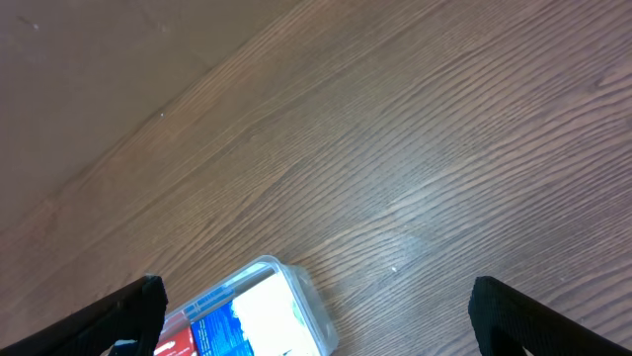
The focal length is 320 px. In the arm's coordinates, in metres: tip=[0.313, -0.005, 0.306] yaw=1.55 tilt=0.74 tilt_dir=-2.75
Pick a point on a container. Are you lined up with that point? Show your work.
Container: pixel (264, 267)
Where the gripper would land, going straight down: (404, 265)
Gap right in the picture ≈ -0.159 m
Gap up in the picture ≈ -0.003 m
Picture right, in the arm's axes = (cos(yaw), sin(yaw)) = (cos(1.55), sin(1.55)) = (0.021, 1.000)
Picture up, in the arm's axes = (-sin(yaw), cos(yaw)) = (-1.000, 0.021)
Move = gap right * picture right + gap up * picture up = -0.159 * (0.021, 1.000) + (-0.003) * (-1.000, 0.021) = (0.000, -0.159) m
Goal = tip + move = (0.313, -0.005) + (0.000, -0.159) = (0.313, -0.164) m
Distance to move = sqrt(0.000^2 + (-0.159)^2) = 0.159 m
Lined up (within 0.02 m)? 0.159 >= 0.02, so no
